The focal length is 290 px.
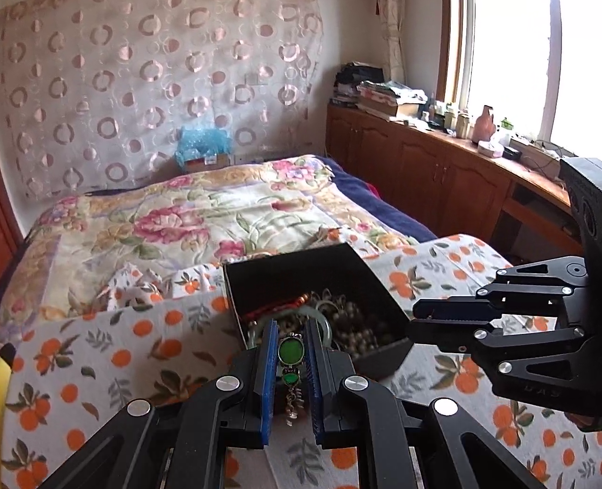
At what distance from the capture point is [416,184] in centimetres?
155.8

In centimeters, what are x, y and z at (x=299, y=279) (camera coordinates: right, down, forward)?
(-0.1, 3.5, 28.5)

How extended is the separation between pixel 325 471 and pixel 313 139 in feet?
7.432

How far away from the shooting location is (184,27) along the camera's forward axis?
1.345m

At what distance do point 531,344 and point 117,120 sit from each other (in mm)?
2059

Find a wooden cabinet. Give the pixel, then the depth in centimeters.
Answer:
(433,166), 140.6 centimeters

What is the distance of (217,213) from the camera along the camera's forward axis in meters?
1.025

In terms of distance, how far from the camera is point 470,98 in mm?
1586

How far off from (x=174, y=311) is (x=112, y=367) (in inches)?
3.51

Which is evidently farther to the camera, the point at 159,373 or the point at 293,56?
the point at 293,56

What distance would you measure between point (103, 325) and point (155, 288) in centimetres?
36.8

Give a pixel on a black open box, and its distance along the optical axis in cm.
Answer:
(245, 279), 26.5 cm

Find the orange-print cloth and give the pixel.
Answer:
(103, 359)

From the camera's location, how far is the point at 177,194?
1.140m

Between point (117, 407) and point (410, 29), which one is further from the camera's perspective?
point (410, 29)

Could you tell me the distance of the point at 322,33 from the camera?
68.39 inches

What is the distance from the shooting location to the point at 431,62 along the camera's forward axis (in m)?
1.577

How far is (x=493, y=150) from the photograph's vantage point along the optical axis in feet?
3.661

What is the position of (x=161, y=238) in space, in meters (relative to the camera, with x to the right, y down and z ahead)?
(-0.458, -0.023, 0.877)

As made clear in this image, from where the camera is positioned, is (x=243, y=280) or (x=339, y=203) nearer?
(x=243, y=280)

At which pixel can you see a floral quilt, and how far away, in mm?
(198,218), 997 mm
